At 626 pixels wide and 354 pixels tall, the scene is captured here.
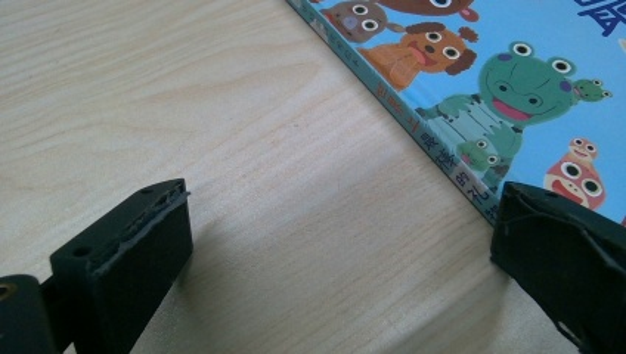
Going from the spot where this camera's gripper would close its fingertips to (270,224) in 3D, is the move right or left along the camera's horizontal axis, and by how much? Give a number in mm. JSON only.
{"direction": "left", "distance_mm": 23}

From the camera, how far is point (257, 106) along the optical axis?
119mm

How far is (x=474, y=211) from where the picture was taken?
9.9 centimetres

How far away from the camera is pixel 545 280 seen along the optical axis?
2.73 inches

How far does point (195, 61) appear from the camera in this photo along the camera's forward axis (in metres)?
0.130

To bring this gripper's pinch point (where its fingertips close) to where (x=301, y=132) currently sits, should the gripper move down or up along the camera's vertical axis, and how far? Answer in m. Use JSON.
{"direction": "up", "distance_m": 0.022}

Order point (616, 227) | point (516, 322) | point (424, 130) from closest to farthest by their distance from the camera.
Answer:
point (616, 227), point (516, 322), point (424, 130)

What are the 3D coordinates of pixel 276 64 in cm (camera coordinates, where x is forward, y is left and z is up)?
(12.8, 1.4, 4.5)

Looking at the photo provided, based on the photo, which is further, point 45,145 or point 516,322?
point 45,145

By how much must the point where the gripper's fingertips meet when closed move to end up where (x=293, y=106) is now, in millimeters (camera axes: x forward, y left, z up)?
(6, 17, 32)

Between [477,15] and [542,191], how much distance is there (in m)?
0.088

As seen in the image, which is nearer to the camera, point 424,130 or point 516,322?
point 516,322

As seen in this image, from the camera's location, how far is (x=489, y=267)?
0.300 feet

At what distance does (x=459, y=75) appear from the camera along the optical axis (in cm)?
11.5

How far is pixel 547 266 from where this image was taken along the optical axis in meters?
0.069

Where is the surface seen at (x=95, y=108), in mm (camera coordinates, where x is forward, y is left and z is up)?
(119, 81, 25)

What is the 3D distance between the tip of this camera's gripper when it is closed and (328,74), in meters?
0.049

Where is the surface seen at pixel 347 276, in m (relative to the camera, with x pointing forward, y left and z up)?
(0.090, -0.010, -0.028)

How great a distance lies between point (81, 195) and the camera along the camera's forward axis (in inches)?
4.04

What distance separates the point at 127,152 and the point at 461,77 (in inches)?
4.76

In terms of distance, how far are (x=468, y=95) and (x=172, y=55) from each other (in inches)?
4.58

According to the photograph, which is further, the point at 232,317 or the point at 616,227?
the point at 232,317

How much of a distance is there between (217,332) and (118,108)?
0.292ft

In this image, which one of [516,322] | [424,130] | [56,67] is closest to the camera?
[516,322]

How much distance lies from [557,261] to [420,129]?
0.056 metres

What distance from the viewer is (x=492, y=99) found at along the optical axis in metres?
0.105

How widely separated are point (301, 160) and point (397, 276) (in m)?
0.047
